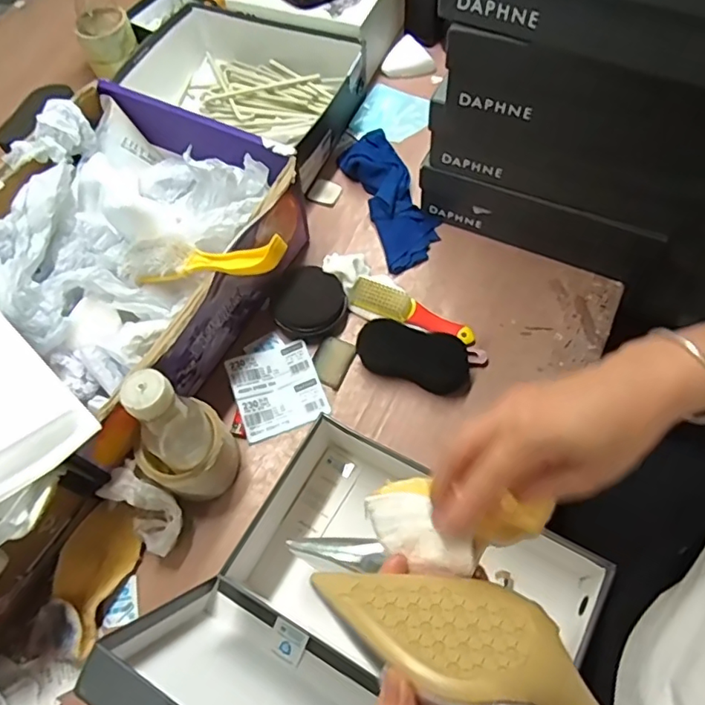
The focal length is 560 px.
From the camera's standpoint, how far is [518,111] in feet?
1.794

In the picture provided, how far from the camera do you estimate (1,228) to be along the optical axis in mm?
596

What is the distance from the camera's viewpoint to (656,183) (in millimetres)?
558

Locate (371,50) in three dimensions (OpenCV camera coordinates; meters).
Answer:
(0.030, -0.476, 0.879)

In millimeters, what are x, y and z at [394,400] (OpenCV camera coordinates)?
(49, 56, 649)

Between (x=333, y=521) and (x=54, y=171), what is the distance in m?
0.482

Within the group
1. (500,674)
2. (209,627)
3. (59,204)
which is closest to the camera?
(500,674)

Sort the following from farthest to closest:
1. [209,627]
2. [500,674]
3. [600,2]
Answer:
1. [209,627]
2. [600,2]
3. [500,674]

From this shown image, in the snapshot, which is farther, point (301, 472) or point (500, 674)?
point (301, 472)

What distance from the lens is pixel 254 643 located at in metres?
0.528

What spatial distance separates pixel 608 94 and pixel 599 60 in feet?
0.112

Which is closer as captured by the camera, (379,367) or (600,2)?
(600,2)

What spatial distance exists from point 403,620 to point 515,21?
18.71 inches

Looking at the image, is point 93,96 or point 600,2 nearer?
point 600,2

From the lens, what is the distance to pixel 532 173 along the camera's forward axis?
619 mm

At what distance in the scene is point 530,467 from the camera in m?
0.295

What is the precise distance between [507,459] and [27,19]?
3.879ft

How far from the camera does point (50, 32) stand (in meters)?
0.975

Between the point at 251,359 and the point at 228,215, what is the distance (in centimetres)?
17.1

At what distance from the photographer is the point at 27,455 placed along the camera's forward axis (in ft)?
1.549

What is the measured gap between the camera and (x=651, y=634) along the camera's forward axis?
0.364 metres

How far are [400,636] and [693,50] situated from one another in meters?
0.469

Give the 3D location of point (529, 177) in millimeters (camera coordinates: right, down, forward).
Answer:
(200, -197, 628)
